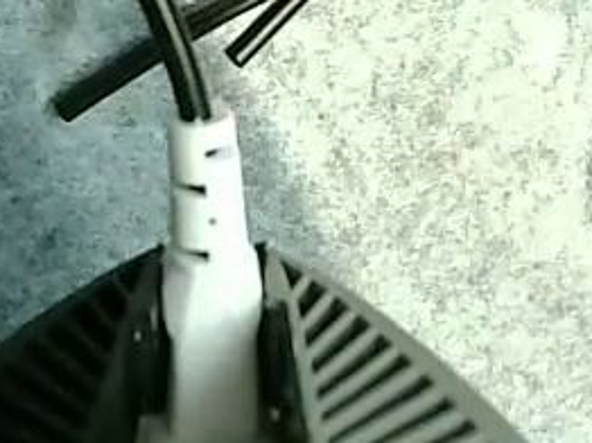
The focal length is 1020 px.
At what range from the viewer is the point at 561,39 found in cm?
20.2

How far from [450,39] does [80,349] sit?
0.352 ft

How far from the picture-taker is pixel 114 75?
0.544 ft

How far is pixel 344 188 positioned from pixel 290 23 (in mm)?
35

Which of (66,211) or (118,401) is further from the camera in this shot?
(66,211)

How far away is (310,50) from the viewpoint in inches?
7.13

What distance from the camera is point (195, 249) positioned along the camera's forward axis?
12.0cm

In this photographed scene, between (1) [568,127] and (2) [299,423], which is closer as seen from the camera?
(2) [299,423]

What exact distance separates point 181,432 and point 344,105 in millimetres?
81

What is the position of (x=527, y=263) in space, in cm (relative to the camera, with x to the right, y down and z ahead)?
(4.9, 0.9, 22.2)

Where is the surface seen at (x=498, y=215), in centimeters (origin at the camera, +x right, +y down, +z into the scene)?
(4.2, -0.1, 21.4)

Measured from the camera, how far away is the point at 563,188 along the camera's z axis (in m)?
0.22

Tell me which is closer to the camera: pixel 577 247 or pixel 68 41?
pixel 68 41

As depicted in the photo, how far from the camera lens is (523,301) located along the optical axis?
0.23 meters

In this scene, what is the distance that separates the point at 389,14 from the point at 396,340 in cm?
8.6

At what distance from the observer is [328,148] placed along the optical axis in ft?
0.63

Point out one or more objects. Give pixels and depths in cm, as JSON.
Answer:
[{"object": "white plug", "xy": [213, 355], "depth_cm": 12.4}]

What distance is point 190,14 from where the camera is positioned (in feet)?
0.55
